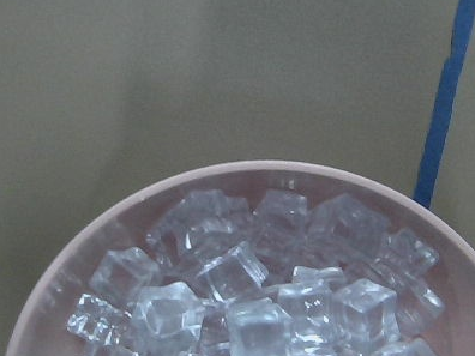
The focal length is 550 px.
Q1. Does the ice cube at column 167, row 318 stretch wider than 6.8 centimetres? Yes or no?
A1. No

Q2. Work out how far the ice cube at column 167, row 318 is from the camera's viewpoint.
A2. Estimated at 25 centimetres.

